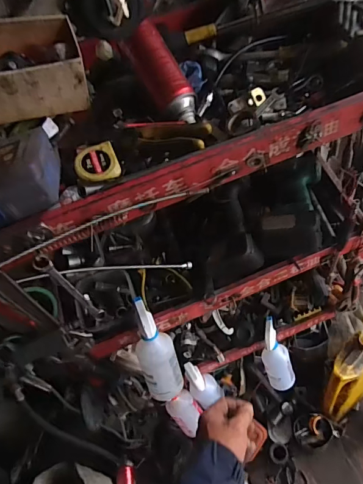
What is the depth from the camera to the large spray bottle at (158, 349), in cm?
74.9
